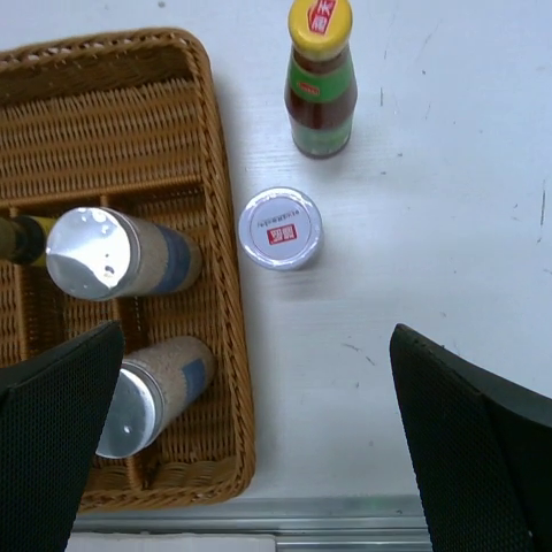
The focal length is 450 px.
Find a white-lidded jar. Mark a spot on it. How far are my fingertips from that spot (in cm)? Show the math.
Where the fingertips would meet: pixel (254, 333), depth ≈ 14.9 cm
White-lidded jar: pixel (280, 224), depth ≈ 32.6 cm
Ahead = object depth − fingertip depth = 32.6 − 14.9 = 17.7 cm
Right of the fingertips ≈ 1.1 cm
Down from the fingertips ≈ -5.8 cm
Total distance = √(ahead² + right² + down²) = √(17.7² + 1.1² + (-5.8)²) = 18.7 cm
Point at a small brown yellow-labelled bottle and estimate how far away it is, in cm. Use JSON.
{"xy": [16, 240], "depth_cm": 30.5}
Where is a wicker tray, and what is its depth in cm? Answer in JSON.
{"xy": [41, 129], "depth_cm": 43.6}
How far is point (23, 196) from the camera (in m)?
0.44
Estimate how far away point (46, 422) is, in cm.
10.1
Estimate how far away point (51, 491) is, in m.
0.10
